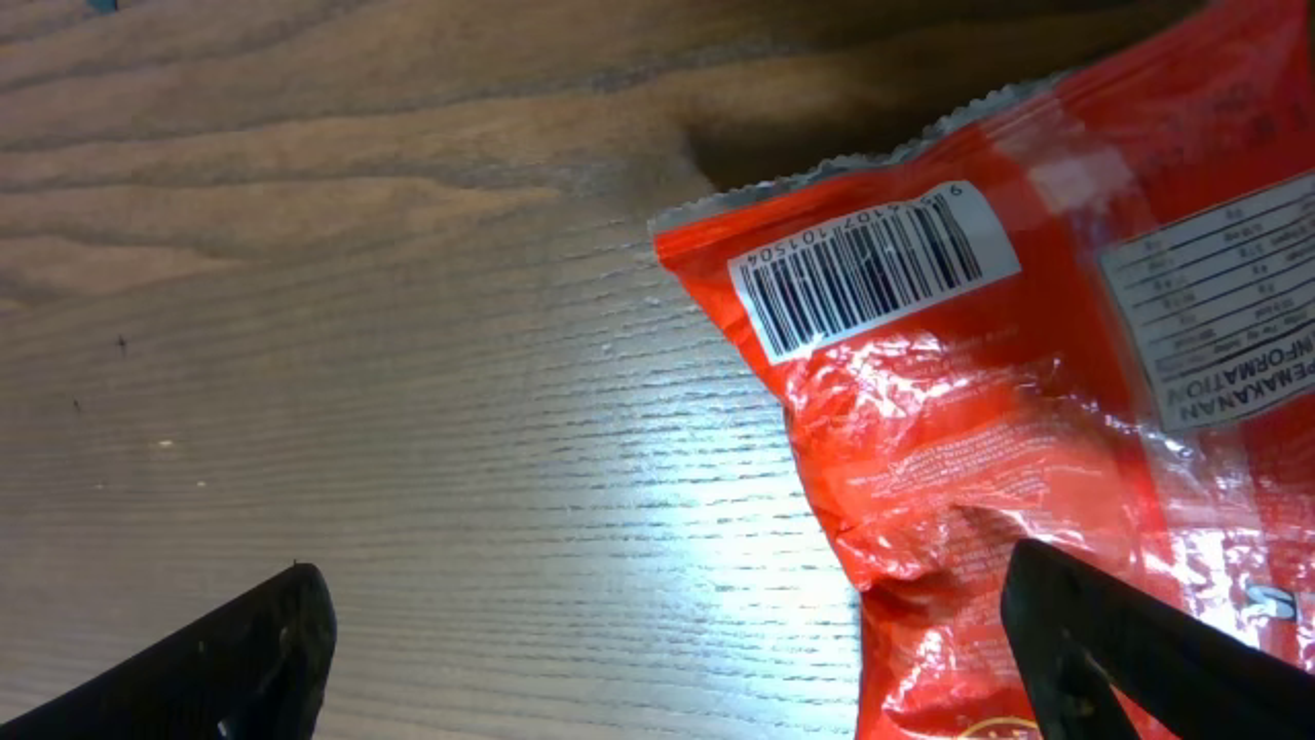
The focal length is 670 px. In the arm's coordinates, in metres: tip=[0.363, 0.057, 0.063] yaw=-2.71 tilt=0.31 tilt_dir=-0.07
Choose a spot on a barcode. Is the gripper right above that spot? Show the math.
Barcode: pixel (888, 260)
Going straight down, the gripper lands at: (735, 425)
Gap right in the picture ≈ 0.030 m
Gap up in the picture ≈ 0.046 m
Picture right, in the arm's axes = (cos(yaw), sin(yaw)) = (cos(-2.71), sin(-2.71)) = (-0.908, -0.418)
Picture up, in the arm's axes = (-sin(yaw), cos(yaw)) = (0.418, -0.908)
Move = gap right × picture right + gap up × picture up = 0.030 × (-0.908, -0.418) + 0.046 × (0.418, -0.908) = (-0.008, -0.054) m
Goal = tip + move = (0.363, 0.057) + (-0.008, -0.054) = (0.355, 0.003) m
Length of the move = √((-0.008)² + (-0.054)²) = 0.055 m
Lined up (within 0.02 m)? 0.055 ≥ 0.02, so no
